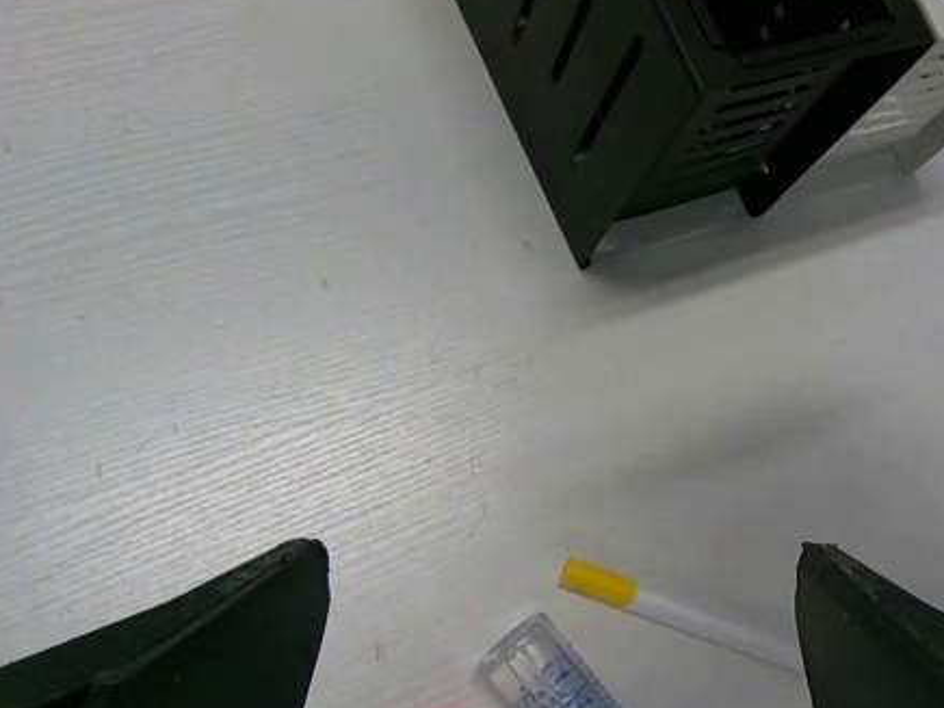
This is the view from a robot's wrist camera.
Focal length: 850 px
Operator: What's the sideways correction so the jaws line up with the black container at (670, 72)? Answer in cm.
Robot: 3 centimetres to the right
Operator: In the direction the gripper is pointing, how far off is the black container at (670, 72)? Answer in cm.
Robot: 20 centimetres
